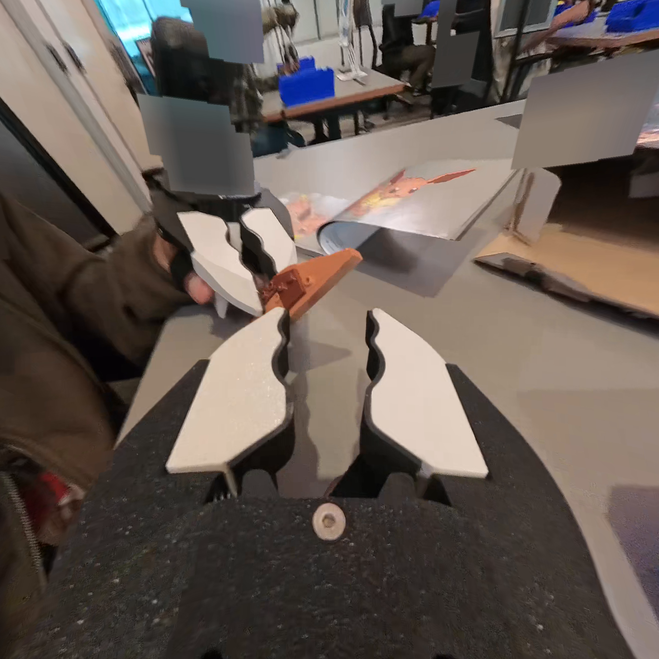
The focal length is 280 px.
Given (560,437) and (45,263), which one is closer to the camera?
(560,437)

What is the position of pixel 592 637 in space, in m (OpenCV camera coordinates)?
(0.039, 0.046, 0.041)

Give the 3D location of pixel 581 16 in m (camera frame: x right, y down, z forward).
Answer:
(1.498, -1.859, 1.645)

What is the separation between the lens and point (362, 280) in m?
0.288

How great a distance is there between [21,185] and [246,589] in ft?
2.557

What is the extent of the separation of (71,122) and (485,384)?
3325 mm

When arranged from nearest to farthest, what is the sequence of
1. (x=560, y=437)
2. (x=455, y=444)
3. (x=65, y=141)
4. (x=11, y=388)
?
(x=455, y=444), (x=560, y=437), (x=11, y=388), (x=65, y=141)

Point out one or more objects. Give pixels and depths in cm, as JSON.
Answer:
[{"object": "picture booklet", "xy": [410, 203], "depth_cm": 24.3}]

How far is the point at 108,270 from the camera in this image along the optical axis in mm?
281

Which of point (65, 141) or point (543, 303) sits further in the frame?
point (65, 141)

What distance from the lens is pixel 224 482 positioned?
63 mm

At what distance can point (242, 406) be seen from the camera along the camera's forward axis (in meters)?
0.076

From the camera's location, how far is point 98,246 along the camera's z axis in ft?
1.988

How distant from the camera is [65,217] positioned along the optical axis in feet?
1.840

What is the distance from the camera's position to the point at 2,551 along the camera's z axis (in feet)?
0.740

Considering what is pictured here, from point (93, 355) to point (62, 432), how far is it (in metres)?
0.114

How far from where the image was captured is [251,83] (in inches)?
68.28

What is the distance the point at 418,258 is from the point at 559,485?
0.220 meters
